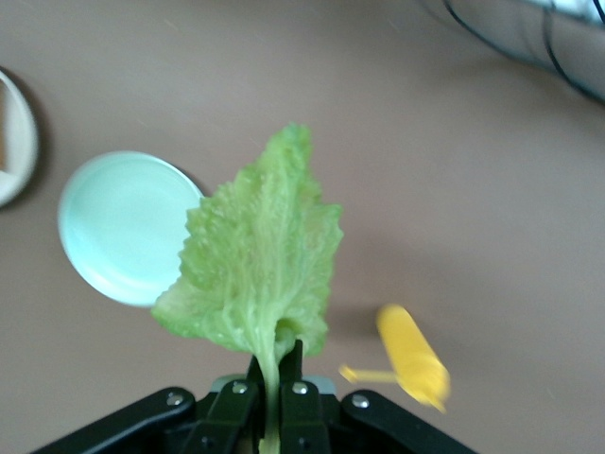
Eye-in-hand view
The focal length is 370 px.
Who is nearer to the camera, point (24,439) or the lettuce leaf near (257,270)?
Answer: Looks like the lettuce leaf near (257,270).
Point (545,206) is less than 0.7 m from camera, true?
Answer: yep
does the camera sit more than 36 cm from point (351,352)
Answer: yep
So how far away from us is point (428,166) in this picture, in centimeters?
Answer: Roughly 47.6 cm.
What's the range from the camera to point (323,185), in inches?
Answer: 19.0 in from the camera.
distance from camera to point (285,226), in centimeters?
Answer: It's roughly 14.6 cm from the lens.
